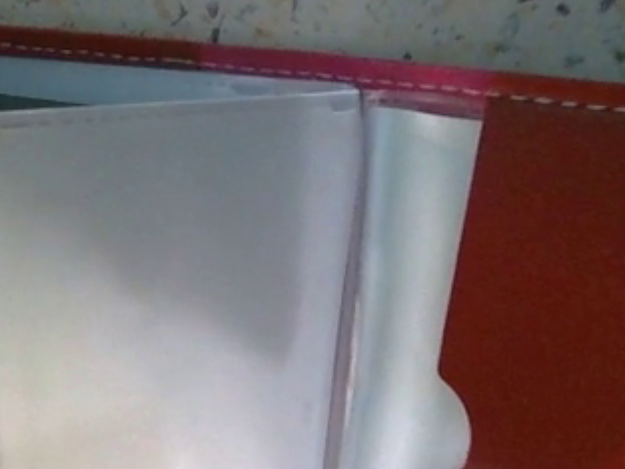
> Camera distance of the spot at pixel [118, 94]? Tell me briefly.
That's 12.5 centimetres.
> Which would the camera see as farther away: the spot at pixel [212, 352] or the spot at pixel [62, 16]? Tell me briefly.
The spot at pixel [62, 16], I'd say.
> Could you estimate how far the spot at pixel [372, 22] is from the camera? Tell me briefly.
Its depth is about 11.3 centimetres.
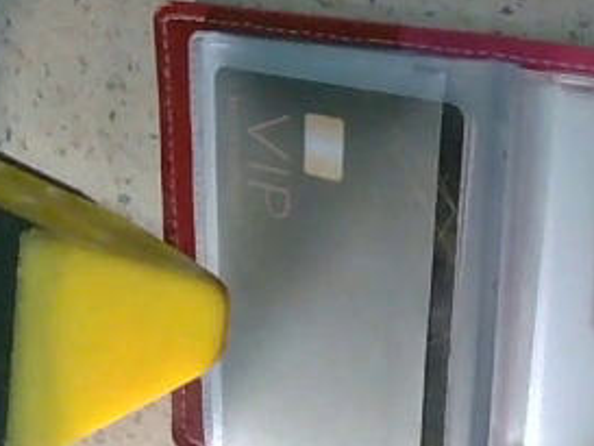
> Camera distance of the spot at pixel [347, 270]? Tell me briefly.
That's 15.1 centimetres.
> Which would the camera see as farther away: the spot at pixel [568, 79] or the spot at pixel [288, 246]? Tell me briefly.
The spot at pixel [288, 246], I'd say.
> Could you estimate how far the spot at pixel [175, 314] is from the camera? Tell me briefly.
Its depth is about 14.1 centimetres.
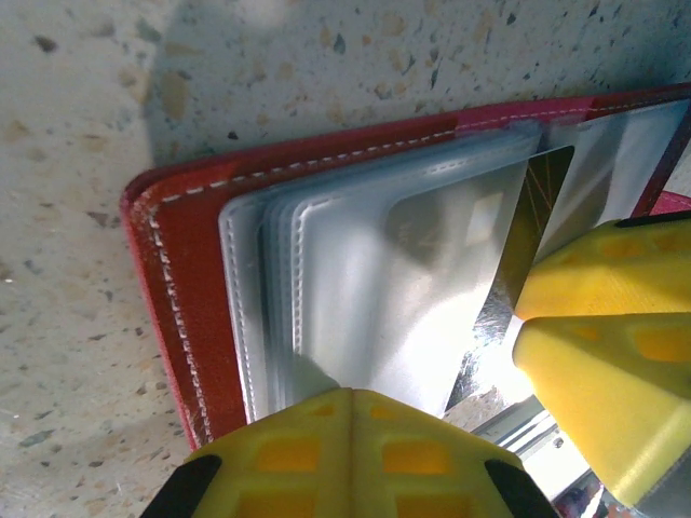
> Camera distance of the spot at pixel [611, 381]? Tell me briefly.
That's 8.6 centimetres.
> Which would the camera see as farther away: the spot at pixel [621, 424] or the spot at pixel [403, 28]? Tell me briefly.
The spot at pixel [621, 424], I'd say.
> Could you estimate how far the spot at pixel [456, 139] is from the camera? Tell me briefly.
Its depth is about 7.8 centimetres.
